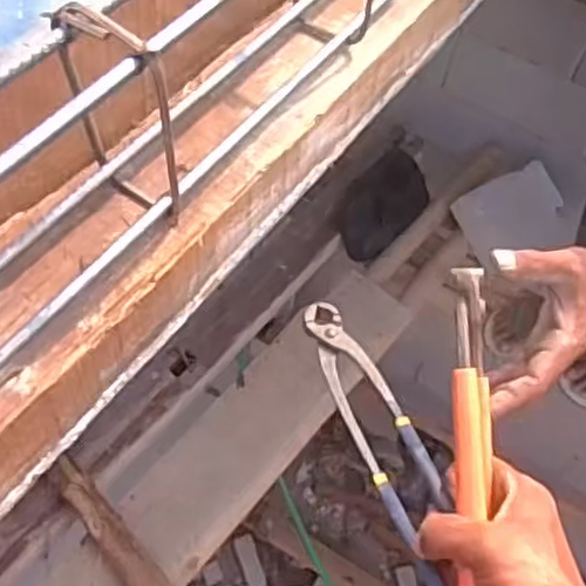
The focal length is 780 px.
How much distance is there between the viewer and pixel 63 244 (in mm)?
493

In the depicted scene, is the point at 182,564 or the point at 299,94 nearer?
the point at 299,94

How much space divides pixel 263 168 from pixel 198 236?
0.250 ft

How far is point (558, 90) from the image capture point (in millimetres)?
1811

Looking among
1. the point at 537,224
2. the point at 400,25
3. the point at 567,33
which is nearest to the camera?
the point at 400,25

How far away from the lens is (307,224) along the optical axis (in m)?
1.807

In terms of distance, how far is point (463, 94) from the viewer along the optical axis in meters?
2.021

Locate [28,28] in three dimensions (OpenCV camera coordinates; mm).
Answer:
(-163, -163, 458)

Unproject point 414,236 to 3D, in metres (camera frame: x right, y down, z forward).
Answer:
(0.285, -0.140, 1.882)

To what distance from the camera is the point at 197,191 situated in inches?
20.56

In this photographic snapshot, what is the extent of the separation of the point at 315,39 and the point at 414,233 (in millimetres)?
1292

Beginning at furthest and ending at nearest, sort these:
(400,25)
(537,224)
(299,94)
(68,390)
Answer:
(537,224) → (400,25) → (299,94) → (68,390)

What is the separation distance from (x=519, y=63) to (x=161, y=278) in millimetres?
1606

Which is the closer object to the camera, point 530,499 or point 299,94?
point 530,499

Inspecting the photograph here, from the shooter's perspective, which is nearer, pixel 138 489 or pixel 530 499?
pixel 530 499

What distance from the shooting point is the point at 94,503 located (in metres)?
1.463

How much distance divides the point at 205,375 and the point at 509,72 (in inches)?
40.60

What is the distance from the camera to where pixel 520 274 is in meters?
0.665

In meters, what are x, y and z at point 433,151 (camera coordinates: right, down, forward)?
(0.380, -0.390, 2.135)

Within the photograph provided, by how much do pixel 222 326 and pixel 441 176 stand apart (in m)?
0.823

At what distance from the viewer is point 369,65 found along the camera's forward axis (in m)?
0.613

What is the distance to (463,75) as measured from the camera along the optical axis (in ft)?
6.558

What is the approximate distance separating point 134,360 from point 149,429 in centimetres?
109.4
